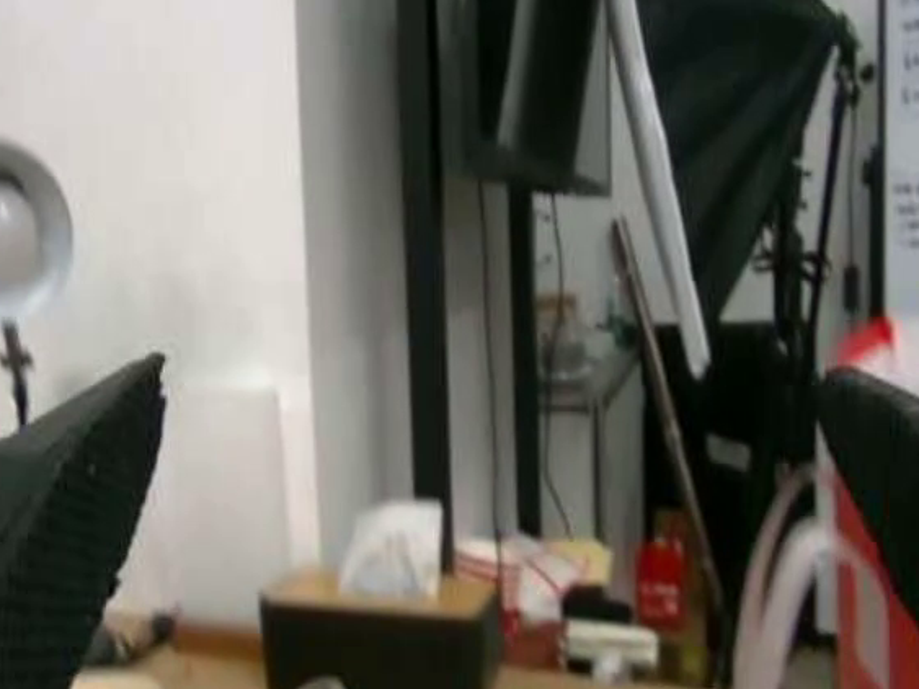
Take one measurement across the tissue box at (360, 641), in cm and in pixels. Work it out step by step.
Physical span: about 23.9 cm
Edges: (263, 637), (501, 647)
Apparent span = sqrt((501 - 263)^2 + (647 - 637)^2) = 238 px
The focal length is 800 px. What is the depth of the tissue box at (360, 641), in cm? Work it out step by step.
Distance = focal length * physical span / apparent span = 800 * 23.9 / 238 = 80.3 cm
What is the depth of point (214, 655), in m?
0.893
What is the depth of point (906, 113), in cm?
222.6
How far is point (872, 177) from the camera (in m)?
2.303
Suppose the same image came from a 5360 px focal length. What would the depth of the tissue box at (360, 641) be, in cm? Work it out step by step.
Distance = focal length * physical span / apparent span = 5360 * 23.9 / 238 = 538.3 cm
